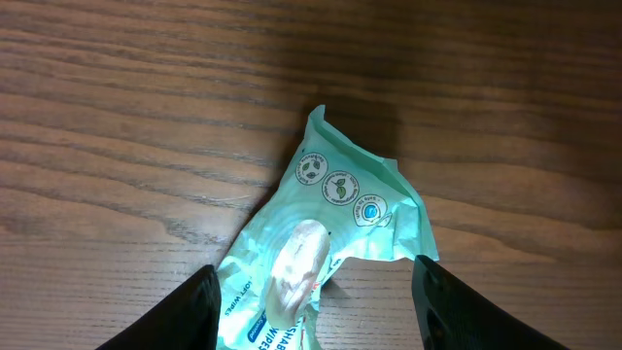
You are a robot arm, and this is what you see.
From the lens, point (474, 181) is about 0.162 meters away.
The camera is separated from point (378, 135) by 0.157 meters.
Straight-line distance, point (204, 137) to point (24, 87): 0.087 meters.
